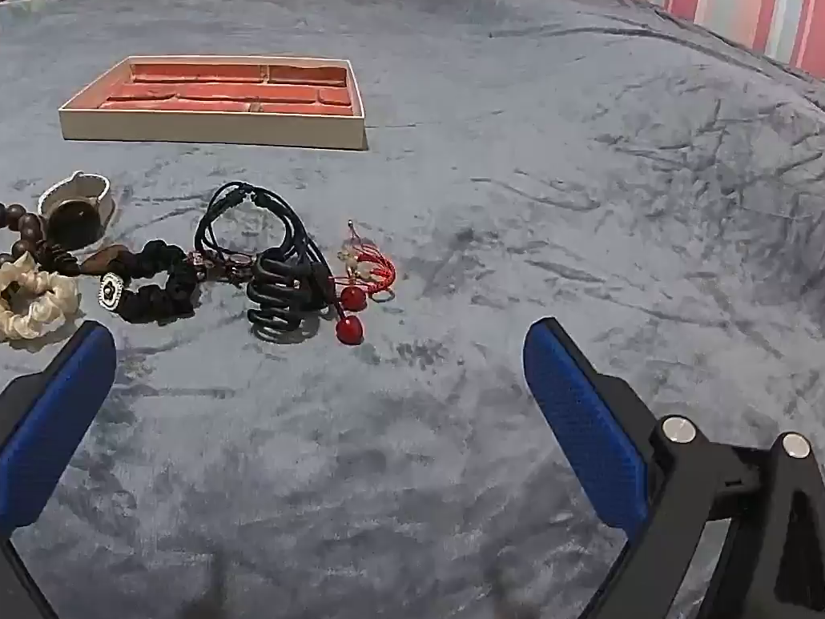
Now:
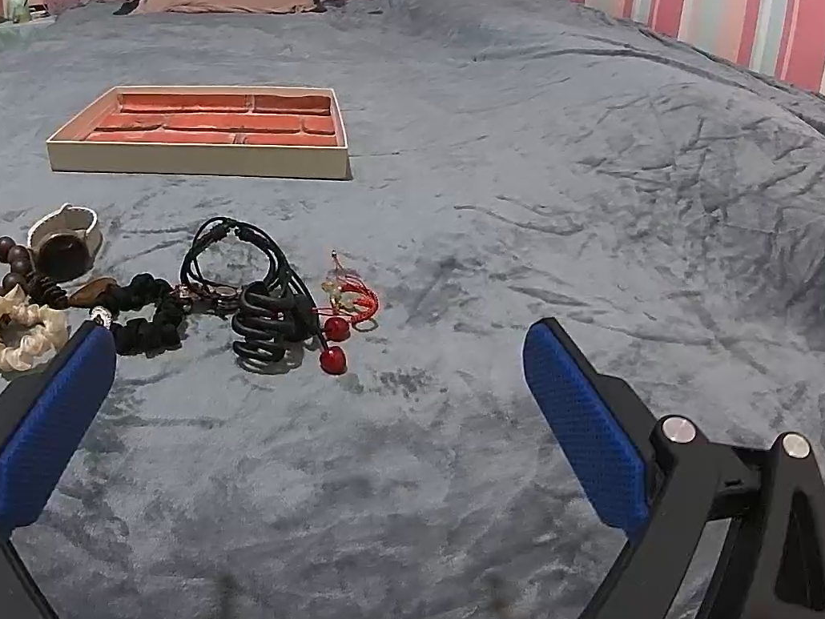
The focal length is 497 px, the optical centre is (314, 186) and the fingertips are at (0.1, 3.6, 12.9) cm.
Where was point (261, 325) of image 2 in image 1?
[277, 293]
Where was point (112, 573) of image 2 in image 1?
[118, 548]
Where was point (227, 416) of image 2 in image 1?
[240, 385]
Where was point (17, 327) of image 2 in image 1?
[25, 294]
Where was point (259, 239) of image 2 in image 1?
[276, 206]
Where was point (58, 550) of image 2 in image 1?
[62, 524]
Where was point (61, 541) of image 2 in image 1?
[66, 515]
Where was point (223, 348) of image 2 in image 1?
[238, 317]
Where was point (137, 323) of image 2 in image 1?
[149, 290]
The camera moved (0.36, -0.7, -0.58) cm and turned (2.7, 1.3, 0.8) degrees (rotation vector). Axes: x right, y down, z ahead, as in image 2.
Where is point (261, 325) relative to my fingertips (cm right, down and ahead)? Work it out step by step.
In image 1: (277, 293)
Lens distortion: small
With the camera's turn undone = (277, 293) rotated by (-2.7, -1.3, -0.8) degrees = (267, 319)
Shift in x = 267 − 261 = 6 px, too small to triangulate
Estimated depth ≈ 27.1 cm
Right of the camera ≈ -3.0 cm
Down from the camera ≈ 7.8 cm
From the fingertips = (right, down, depth) − fingertips = (-3.0, 7.8, 27.1) − (0.1, 3.6, 12.9) = (-3.1, 4.2, 14.2) cm
Would the fingertips close on that exact spot? no
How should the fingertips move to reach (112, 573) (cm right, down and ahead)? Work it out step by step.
In image 1: (118, 548)
Lens distortion: too large to triangulate
Estimated depth ≈ 14.9 cm
Right of the camera ≈ -8.6 cm
Down from the camera ≈ 16.4 cm
From the fingertips = (right, down, depth) − fingertips = (-8.6, 16.4, 14.9) − (0.1, 3.6, 12.9) = (-8.7, 12.8, 2.0) cm
Would the fingertips close on that exact spot? no
